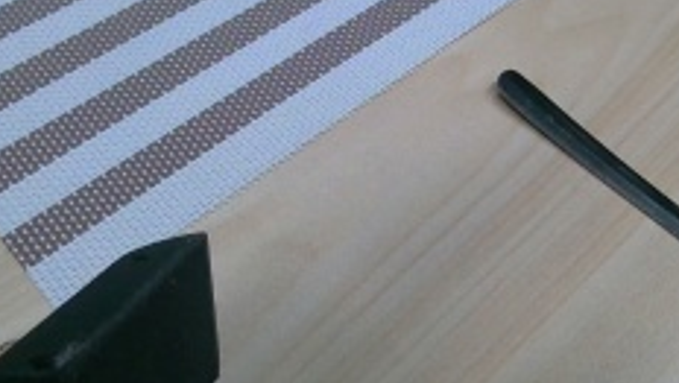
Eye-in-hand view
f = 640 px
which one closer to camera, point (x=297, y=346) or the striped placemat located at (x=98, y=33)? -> Point (x=297, y=346)
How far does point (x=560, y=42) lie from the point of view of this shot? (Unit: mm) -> 186 mm
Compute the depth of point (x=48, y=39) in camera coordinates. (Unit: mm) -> 191 mm
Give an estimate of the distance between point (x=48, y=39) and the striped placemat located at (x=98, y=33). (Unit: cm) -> 1.3 cm
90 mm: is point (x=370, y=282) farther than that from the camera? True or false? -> True
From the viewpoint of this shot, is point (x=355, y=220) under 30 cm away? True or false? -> True
